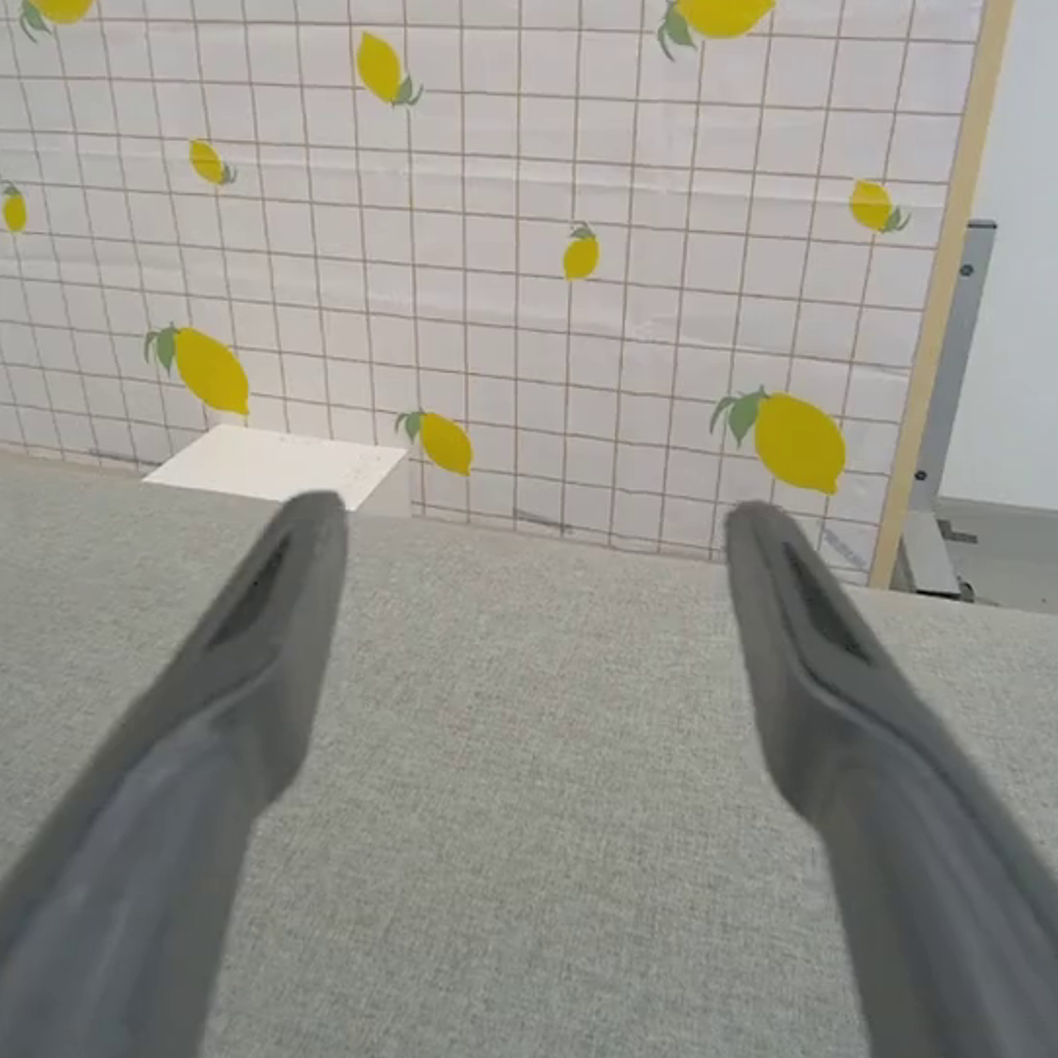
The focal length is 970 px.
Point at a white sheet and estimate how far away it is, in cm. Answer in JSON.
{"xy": [280, 463], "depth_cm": 94.7}
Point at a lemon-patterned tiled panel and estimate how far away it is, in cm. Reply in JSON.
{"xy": [422, 131], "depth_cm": 83.3}
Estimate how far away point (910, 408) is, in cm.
81.4
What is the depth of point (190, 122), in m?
0.887
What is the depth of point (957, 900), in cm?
6.4
